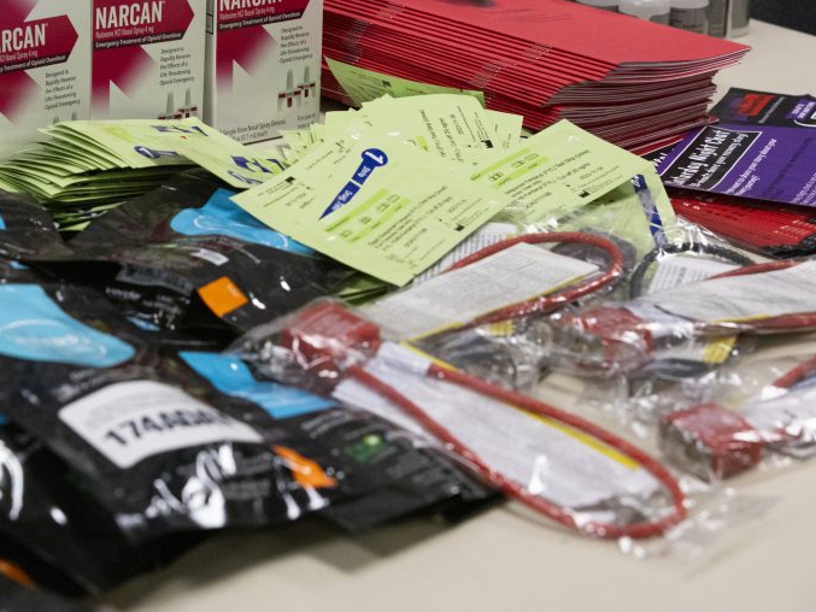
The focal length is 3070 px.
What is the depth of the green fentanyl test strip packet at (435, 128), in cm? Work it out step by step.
Edge pixels: (372, 128), (493, 128)
True span ≈ 5.7 cm
Apparent span = 493 - 372 = 121 px
Distance = focal length × true span / apparent span = 3070 × 5.7 / 121 = 144.6 cm
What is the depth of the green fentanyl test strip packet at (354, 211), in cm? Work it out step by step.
Edge pixels: (234, 198), (507, 203)
True span ≈ 12.1 cm
Apparent span = √((507 - 234)² + (203 - 198)²) = 273 px
Distance = focal length × true span / apparent span = 3070 × 12.1 / 273 = 136.1 cm
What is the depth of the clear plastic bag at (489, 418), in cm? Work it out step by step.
Edge pixels: (271, 322), (677, 525)
True span ≈ 18.3 cm
Apparent span = √((677 - 271)² + (525 - 322)²) = 454 px
Distance = focal length × true span / apparent span = 3070 × 18.3 / 454 = 123.7 cm
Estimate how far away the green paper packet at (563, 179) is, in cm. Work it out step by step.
Edge pixels: (496, 218), (622, 149)
True span ≈ 6.6 cm
Apparent span = √((622 - 496)² + (218 - 149)²) = 144 px
Distance = focal length × true span / apparent span = 3070 × 6.6 / 144 = 140.7 cm
